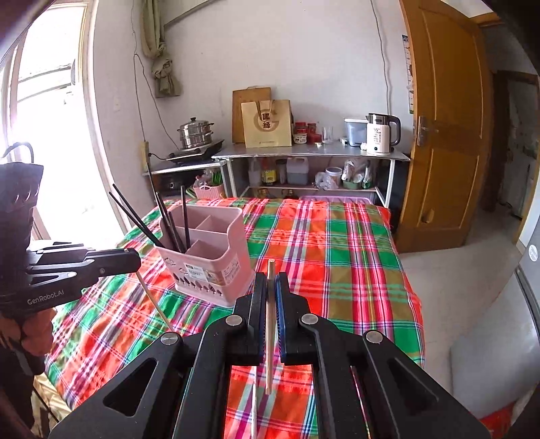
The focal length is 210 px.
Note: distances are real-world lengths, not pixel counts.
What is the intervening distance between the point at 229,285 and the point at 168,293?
15.1 centimetres

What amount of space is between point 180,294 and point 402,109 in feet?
5.777

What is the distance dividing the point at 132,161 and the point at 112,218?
476 mm

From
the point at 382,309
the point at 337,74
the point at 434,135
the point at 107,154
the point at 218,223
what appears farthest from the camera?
the point at 337,74

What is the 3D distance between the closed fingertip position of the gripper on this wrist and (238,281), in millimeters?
219

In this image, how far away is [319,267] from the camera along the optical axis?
0.392 metres

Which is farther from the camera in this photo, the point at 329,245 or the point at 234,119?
the point at 234,119

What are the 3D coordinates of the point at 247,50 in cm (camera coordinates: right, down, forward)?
(-16.2, -136.6, 116.9)

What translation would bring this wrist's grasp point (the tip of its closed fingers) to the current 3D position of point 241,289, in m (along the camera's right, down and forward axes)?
(-0.048, 0.073, 0.220)

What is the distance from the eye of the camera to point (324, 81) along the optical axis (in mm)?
1203

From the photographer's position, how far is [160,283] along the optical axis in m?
0.388

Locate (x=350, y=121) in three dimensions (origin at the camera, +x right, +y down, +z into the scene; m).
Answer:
(0.531, -0.682, 1.153)

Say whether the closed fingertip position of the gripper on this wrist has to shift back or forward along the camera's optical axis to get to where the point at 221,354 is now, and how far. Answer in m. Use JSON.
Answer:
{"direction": "back", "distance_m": 0.069}

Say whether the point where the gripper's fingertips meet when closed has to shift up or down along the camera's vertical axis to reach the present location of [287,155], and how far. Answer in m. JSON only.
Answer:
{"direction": "up", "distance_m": 0.441}

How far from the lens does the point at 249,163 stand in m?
1.532

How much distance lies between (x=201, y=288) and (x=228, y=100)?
5.190ft

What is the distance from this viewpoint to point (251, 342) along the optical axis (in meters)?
0.070

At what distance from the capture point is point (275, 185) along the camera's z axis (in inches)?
62.64

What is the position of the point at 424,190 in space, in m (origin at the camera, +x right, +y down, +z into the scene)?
(1.009, -0.235, 1.051)

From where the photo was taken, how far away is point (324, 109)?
132.3 centimetres

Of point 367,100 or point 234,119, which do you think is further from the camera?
point 234,119

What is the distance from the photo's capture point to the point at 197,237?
0.334 m

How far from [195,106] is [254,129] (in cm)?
70.4

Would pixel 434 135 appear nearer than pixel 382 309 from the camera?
No

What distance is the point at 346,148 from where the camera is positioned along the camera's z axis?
1173 millimetres

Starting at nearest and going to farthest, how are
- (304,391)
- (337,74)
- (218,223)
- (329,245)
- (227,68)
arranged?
(304,391), (218,223), (329,245), (337,74), (227,68)
